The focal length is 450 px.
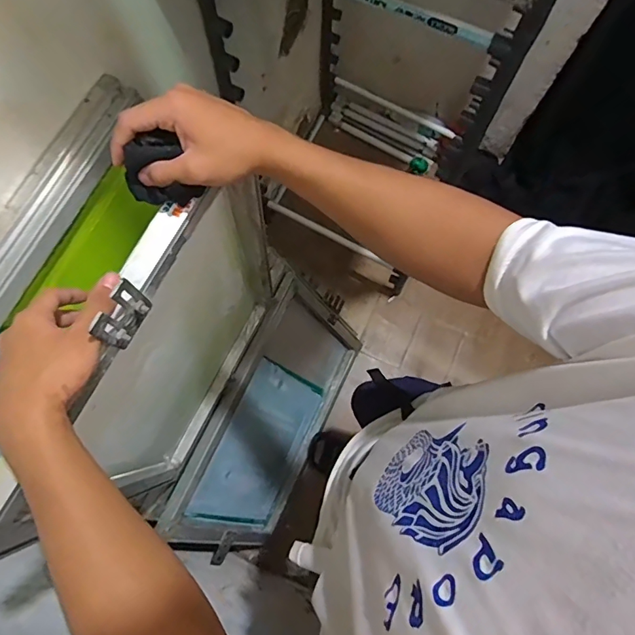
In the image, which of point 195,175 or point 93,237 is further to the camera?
point 93,237

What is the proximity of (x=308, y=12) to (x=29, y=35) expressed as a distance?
2.831 ft

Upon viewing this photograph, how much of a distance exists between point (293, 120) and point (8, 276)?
3.913 ft

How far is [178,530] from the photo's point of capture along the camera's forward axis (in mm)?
1002

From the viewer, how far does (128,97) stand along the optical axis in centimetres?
67.9

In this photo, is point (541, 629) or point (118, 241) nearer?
point (541, 629)

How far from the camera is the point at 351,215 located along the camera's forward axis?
1.308ft

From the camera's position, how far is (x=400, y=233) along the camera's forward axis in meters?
0.389

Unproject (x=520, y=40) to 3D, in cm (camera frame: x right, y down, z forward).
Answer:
(27.3, -37.3, 60.6)

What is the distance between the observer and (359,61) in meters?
1.488

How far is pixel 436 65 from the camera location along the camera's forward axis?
1.397 metres

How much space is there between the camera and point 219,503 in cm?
113.1

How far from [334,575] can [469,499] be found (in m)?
0.233

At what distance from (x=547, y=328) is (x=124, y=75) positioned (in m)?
0.710

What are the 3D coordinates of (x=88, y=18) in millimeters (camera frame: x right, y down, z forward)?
(-309, -404, 608)

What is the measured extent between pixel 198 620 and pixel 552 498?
0.255 metres

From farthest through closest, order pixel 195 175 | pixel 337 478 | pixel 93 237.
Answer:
pixel 93 237
pixel 337 478
pixel 195 175

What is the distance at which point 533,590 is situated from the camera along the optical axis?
21.6 centimetres

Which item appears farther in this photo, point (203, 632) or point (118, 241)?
point (118, 241)

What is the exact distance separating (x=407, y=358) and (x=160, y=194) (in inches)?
47.82

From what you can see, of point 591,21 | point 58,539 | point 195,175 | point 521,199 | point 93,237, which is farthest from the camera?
point 521,199

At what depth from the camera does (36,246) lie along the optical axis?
25.74 inches

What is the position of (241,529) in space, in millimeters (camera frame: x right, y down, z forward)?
(-202, 561, 1194)
